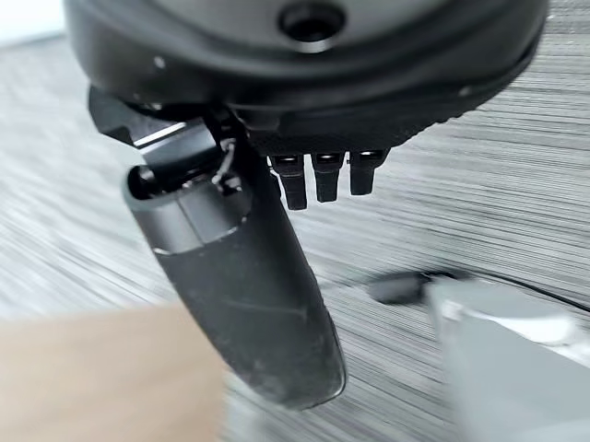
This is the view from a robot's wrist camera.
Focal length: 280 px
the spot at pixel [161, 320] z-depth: 51.0 centimeters
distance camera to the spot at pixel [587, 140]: 49.5 centimeters
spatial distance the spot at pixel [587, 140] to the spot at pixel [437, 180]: 25.3 centimeters
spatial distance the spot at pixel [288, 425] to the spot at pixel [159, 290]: 52.7 centimeters
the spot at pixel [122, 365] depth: 45.0 centimeters
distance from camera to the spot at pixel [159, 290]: 86.1 centimeters
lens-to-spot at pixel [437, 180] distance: 58.1 centimeters
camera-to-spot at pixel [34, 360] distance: 34.7 centimeters
